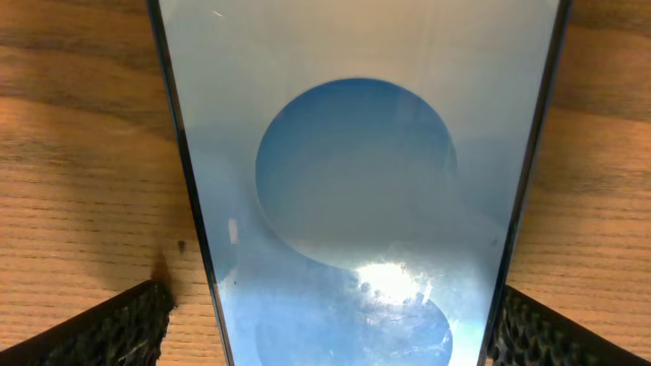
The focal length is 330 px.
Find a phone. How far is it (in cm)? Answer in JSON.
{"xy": [358, 105], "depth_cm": 7.1}
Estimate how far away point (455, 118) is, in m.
0.07
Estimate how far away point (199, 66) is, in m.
0.07
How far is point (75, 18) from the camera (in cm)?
6.6
